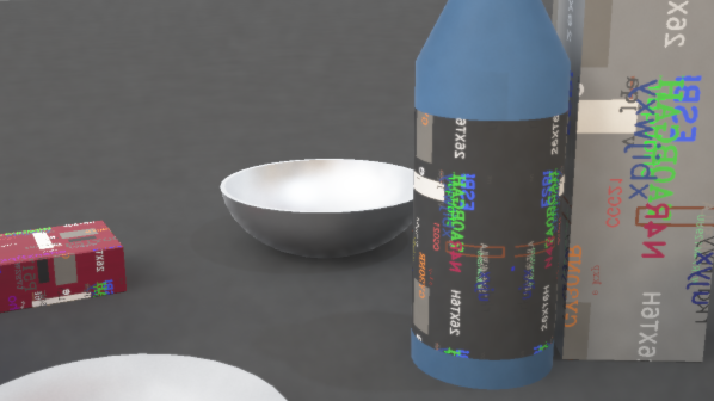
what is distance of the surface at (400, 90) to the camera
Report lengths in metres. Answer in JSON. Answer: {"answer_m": 1.29}
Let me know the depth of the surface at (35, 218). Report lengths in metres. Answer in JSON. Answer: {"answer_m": 0.67}
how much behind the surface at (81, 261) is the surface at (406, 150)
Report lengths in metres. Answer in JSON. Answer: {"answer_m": 0.39}
